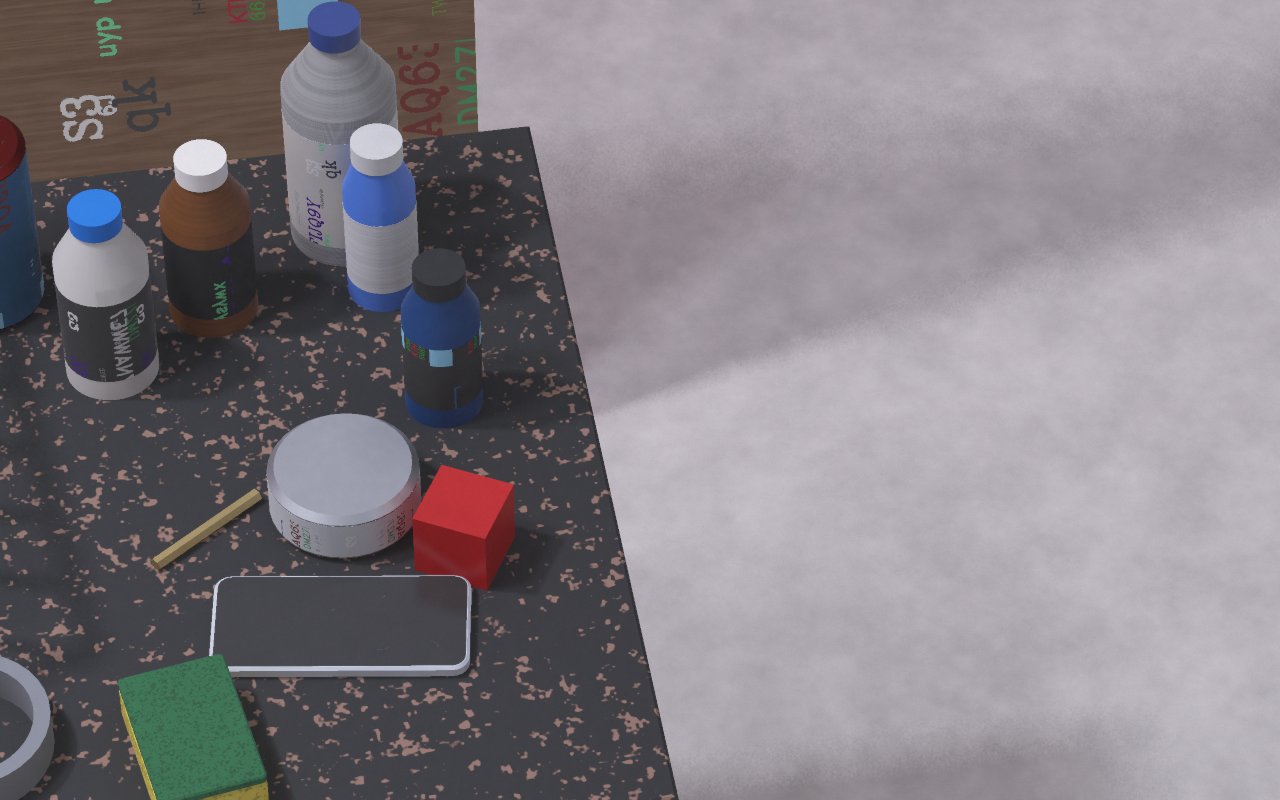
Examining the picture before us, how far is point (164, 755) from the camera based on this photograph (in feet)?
7.78

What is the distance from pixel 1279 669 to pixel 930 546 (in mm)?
278

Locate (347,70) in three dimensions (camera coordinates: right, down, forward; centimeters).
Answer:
(-16.7, -18.8, 257.4)

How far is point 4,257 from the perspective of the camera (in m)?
2.58

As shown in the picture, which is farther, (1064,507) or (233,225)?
(1064,507)

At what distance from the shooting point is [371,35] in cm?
313.7

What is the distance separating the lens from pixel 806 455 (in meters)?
3.46

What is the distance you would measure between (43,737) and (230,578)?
155mm

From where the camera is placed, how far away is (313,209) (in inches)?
103.75

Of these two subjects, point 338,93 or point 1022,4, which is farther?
point 1022,4

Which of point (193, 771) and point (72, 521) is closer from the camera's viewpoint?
point (193, 771)

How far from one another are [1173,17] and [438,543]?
1.50 m

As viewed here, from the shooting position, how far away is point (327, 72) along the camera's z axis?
257.3 cm

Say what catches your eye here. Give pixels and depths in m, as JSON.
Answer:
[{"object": "can", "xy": [343, 485], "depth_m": 2.495}]

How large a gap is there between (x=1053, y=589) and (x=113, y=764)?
1.13 m

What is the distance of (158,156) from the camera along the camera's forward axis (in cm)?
318.5

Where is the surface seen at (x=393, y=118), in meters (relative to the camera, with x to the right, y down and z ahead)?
(-0.142, -0.163, 2.609)

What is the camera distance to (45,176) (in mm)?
3181
